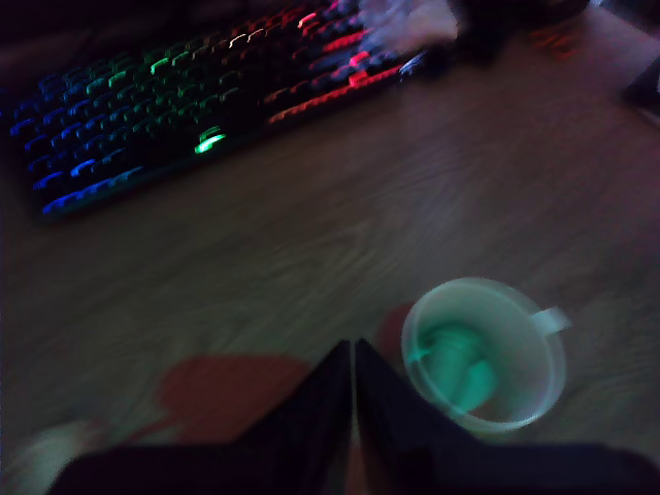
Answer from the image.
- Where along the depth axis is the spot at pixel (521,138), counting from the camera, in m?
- Roughly 0.467 metres
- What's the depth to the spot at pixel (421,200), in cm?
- Roughly 40.9 centimetres
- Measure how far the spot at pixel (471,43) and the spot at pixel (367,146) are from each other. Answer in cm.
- Roughly 19.8 centimetres
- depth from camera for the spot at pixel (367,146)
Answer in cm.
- Roughly 44.0 centimetres
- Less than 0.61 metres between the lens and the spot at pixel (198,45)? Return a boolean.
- True
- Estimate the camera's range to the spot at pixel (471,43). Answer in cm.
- Roughly 52.2 centimetres
